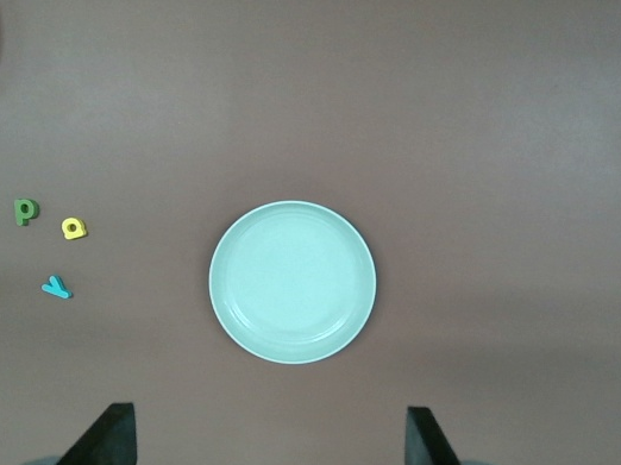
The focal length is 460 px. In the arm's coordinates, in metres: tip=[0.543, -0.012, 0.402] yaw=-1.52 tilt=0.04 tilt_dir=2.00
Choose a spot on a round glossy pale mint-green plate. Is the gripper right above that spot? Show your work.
Round glossy pale mint-green plate: pixel (293, 271)
Where the gripper would land: (305, 255)
Error right in the picture ≈ -0.015 m
Error up in the picture ≈ -0.020 m
Picture right, in the arm's axes = (cos(yaw), sin(yaw)) = (cos(-1.52), sin(-1.52)) = (0.051, -0.999)
Picture up, in the arm's axes = (-sin(yaw), cos(yaw)) = (0.999, 0.051)
Move = error right × picture right + error up × picture up = -0.015 × (0.051, -0.999) + (-0.020) × (0.999, 0.051) = (-0.021, 0.014) m
Goal = tip + move = (0.543, -0.012) + (-0.021, 0.014) = (0.522, 0.002) m
Distance to move = √((-0.021)² + 0.014²) = 0.025 m
Lined up (within 0.02 m)? 0.025 ≥ 0.02, so no
